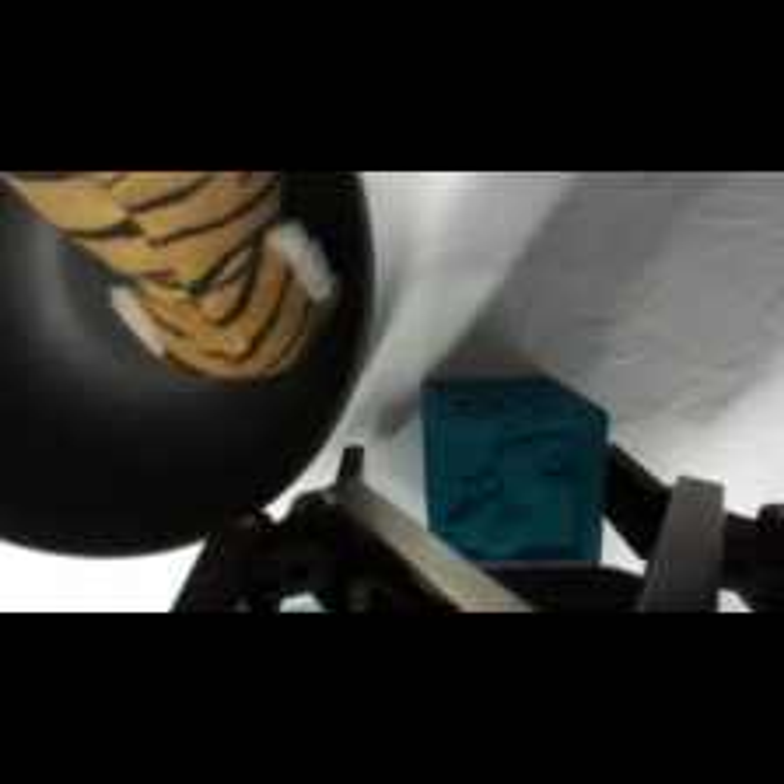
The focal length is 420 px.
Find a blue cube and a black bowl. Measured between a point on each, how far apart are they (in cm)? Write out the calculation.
Blue cube: at (516, 470), depth ≈ 13.4 cm
Black bowl: at (103, 453), depth ≈ 16.3 cm
Gap in the image plane ≈ 15.1 cm
Depth gap = 16.3 - 13.4 = 2.9 cm
Total distance = √(gap in the image plane² + depth gap²) = √(15.1² + 2.9²) = 15.4 cm
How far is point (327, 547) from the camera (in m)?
0.100
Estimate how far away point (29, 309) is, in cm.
17.1
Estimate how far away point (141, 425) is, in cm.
17.4
